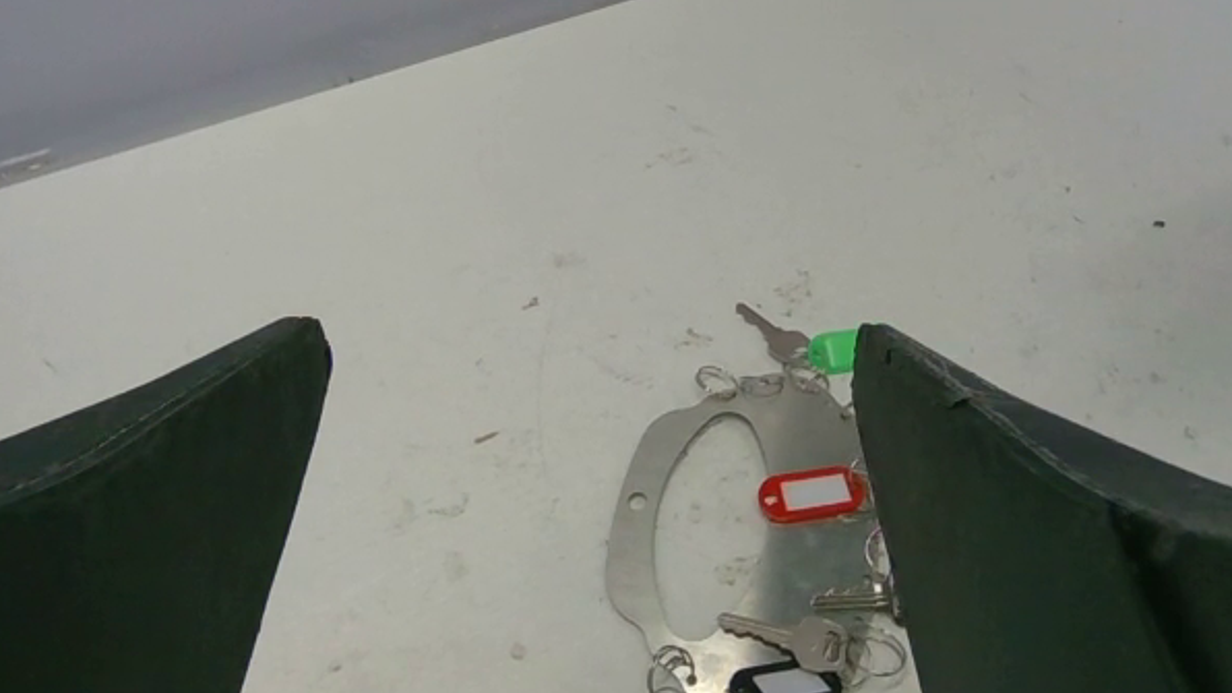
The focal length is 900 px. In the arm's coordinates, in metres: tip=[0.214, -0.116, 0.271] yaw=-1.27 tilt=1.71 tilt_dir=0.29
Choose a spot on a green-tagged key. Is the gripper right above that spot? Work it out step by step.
Green-tagged key: at (832, 344)
Where the gripper would land: below the picture
Error right in the picture ≈ 0.110 m
Error up in the picture ≈ 0.215 m
Picture right, in the arm's axes = (cos(yaw), sin(yaw)) = (cos(-1.27), sin(-1.27)) = (0.296, -0.955)
Picture up, in the arm's axes = (-sin(yaw), cos(yaw)) = (0.955, 0.296)
Move = error right · picture right + error up · picture up = 0.110 · (0.296, -0.955) + 0.215 · (0.955, 0.296) = (0.238, -0.041) m
Goal = tip + move = (0.214, -0.116) + (0.238, -0.041) = (0.452, -0.157) m
Length of the move = √(0.238² + (-0.041)²) = 0.242 m
Lined up (within 0.02 m)? 0.242 ≥ 0.02, so no
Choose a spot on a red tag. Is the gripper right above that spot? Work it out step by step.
Red tag: at (801, 495)
Where the gripper would land: below the picture
Error right in the picture ≈ 0.081 m
Error up in the picture ≈ 0.126 m
Picture right, in the arm's axes = (cos(yaw), sin(yaw)) = (cos(-1.27), sin(-1.27)) = (0.296, -0.955)
Picture up, in the arm's axes = (-sin(yaw), cos(yaw)) = (0.955, 0.296)
Move = error right · picture right + error up · picture up = 0.081 · (0.296, -0.955) + 0.126 · (0.955, 0.296) = (0.144, -0.040) m
Goal = tip + move = (0.214, -0.116) + (0.144, -0.040) = (0.358, -0.156) m
Length of the move = √(0.144² + (-0.040)²) = 0.149 m
Lined up (within 0.02 m)? 0.149 ≥ 0.02, so no
